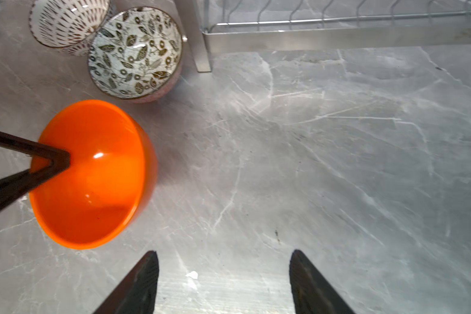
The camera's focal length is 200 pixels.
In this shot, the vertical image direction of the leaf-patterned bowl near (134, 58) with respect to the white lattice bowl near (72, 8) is down.
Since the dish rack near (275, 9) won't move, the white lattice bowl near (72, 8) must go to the right in the image to meet it.
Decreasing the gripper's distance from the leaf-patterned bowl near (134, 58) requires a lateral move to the left.
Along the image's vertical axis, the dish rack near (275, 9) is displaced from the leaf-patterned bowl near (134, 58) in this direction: up.
